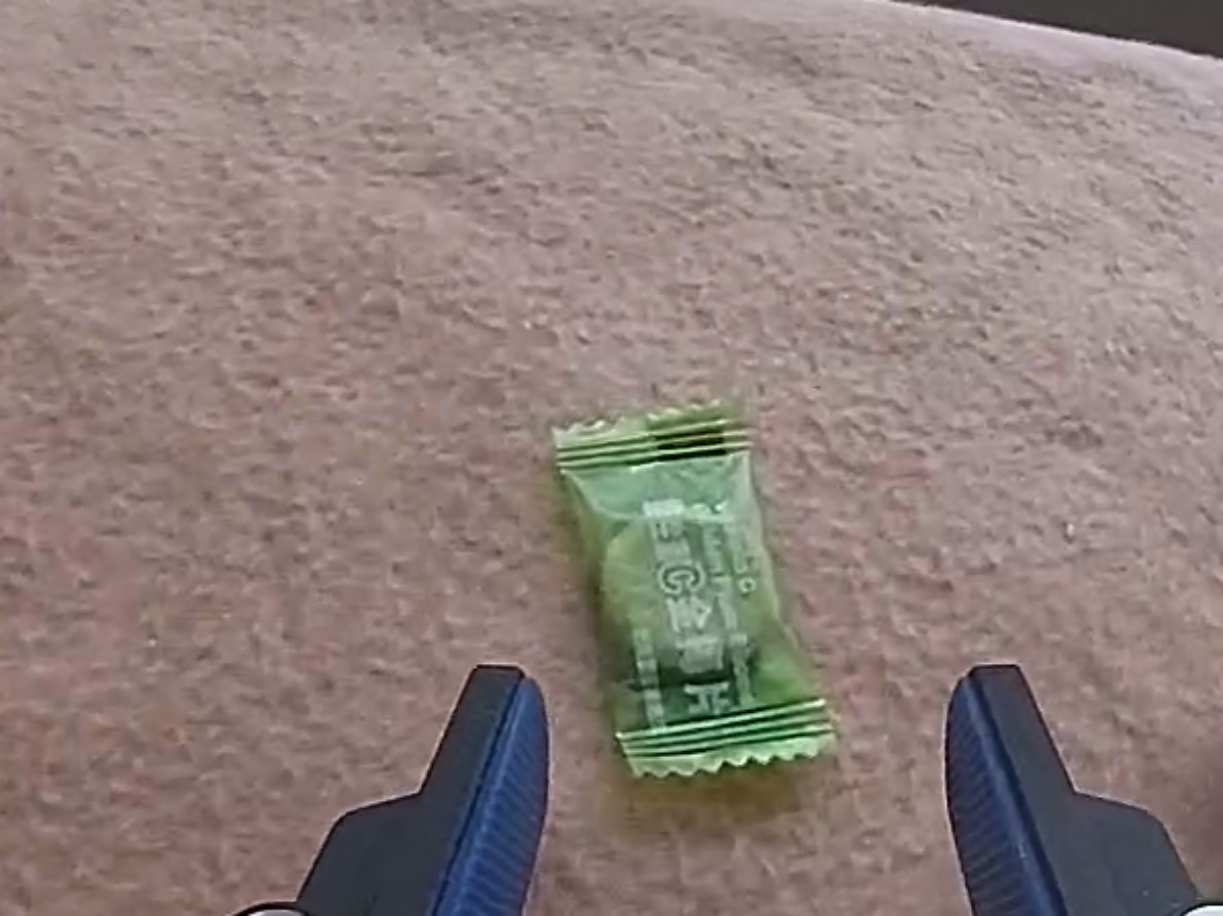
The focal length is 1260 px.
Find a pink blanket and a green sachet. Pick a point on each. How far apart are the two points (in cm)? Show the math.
Pink blanket: pixel (60, 487), depth ≈ 13.2 cm
Green sachet: pixel (708, 681), depth ≈ 14.0 cm
Offset in the image plane ≈ 7.9 cm
Depth offset = 14.0 − 13.2 = 0.8 cm
Straight-line distance = √(offset in the image plane² + depth offset²) = √(7.9² + 0.8²) = 7.9 cm
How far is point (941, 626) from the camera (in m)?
0.156
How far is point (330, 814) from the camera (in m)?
0.121
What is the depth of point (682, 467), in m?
0.155
